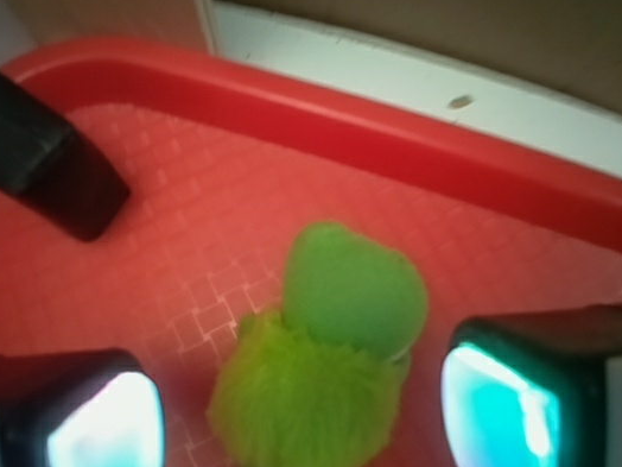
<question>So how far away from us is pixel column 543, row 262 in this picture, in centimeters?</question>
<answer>12.8 cm</answer>
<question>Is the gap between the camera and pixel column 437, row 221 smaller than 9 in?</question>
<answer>Yes</answer>
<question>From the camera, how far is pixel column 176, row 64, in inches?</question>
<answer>4.5 in</answer>
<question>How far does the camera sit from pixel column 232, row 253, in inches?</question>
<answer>4.8 in</answer>
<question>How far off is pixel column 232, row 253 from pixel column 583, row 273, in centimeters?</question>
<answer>11.7 cm</answer>
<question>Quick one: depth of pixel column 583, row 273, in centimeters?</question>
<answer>12.8 cm</answer>
